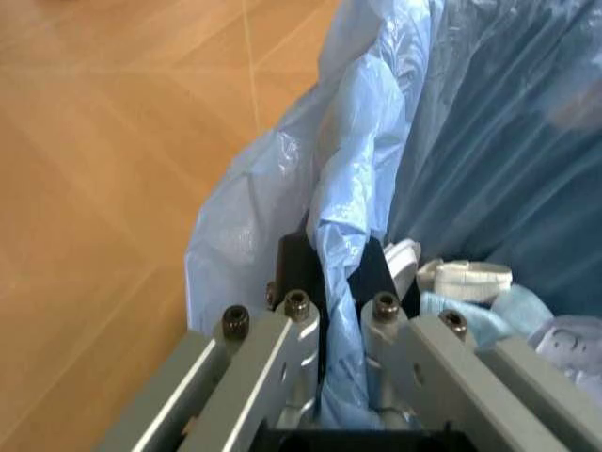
Determine the distance from the spot at <135, 228> to the spot at <206, 171>. I need it in centimeters.
Answer:
approximately 15.1 centimetres
Determine the distance from the spot at <77, 402> to the spot at <541, 51>. I need it in centimeters.
Answer:
approximately 56.3 centimetres
Determine the distance from the spot at <16, 396> to the spot at <531, 38>. I need it in centimeters.
Answer:
approximately 61.5 centimetres
